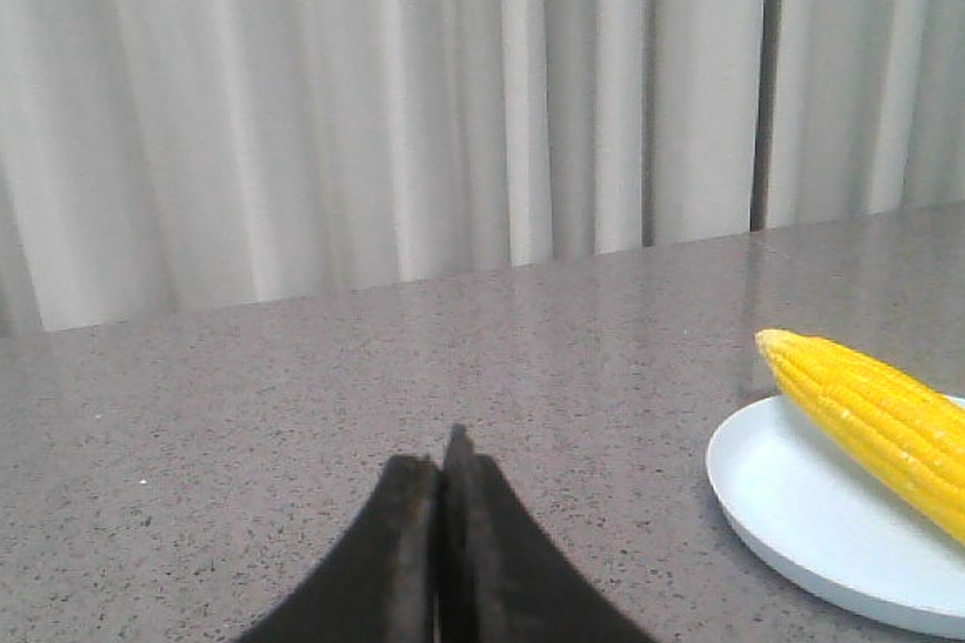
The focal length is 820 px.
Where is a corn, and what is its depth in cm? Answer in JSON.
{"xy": [885, 430], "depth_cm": 38.2}
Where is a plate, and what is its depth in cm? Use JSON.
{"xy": [810, 517], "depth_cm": 38.8}
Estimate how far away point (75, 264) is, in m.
0.689
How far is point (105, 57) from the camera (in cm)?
66.0
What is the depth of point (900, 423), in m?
0.379
